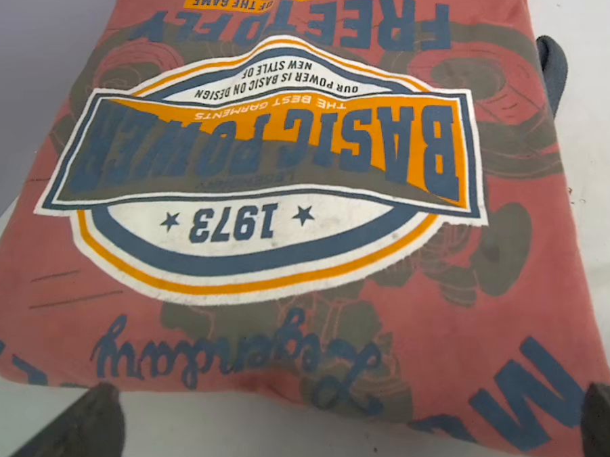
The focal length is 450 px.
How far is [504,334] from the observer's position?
140 millimetres

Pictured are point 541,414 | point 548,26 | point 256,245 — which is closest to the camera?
point 541,414

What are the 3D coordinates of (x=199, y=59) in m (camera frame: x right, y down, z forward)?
(-0.053, -0.080, 0.229)

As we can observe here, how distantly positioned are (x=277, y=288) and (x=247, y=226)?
25 millimetres

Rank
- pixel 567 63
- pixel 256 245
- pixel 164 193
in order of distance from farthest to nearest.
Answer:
pixel 567 63, pixel 164 193, pixel 256 245

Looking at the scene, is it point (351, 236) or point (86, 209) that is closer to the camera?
point (351, 236)

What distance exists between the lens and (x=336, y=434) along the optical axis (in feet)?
0.57

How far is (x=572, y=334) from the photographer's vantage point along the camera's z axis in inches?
5.46

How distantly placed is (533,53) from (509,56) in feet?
0.04

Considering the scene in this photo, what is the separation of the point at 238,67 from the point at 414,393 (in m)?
0.16

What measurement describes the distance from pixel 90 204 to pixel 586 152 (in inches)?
9.08

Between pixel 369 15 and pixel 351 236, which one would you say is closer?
pixel 351 236

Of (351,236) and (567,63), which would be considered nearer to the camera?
(351,236)

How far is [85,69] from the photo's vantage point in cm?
24.0

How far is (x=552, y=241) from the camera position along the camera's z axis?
0.502ft

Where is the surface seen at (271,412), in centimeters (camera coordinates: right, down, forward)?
(-1.1, 6.3, 18.5)

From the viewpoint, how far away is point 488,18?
8.18 inches

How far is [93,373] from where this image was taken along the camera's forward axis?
17.8 centimetres

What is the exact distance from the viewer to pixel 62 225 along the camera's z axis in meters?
0.19

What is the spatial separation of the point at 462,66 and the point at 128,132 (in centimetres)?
15.2

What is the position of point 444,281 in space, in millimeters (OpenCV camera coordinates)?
(46, 16, 149)

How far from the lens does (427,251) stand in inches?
6.03

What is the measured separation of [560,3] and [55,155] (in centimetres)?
32.0
